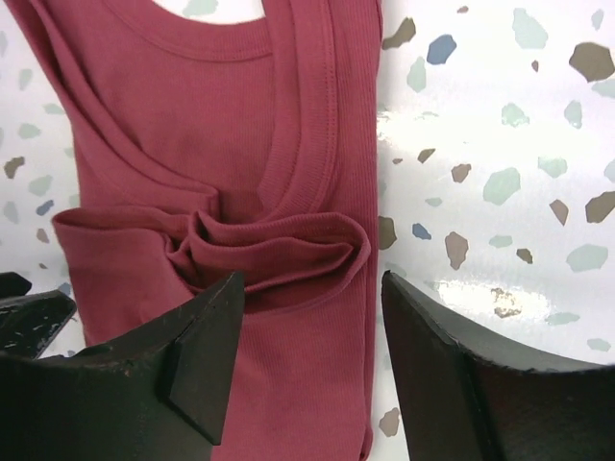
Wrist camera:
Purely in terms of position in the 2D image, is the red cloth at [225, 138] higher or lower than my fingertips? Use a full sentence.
The red cloth at [225, 138] is higher in the 2D image.

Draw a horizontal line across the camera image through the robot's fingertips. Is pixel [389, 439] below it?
Yes.

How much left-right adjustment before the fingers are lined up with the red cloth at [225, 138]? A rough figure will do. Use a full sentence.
With respect to the gripper tips, the lateral displacement of the red cloth is 0.05 m left.

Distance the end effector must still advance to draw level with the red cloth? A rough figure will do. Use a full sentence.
The gripper's remaining advance to be level with the red cloth is 0.10 m.

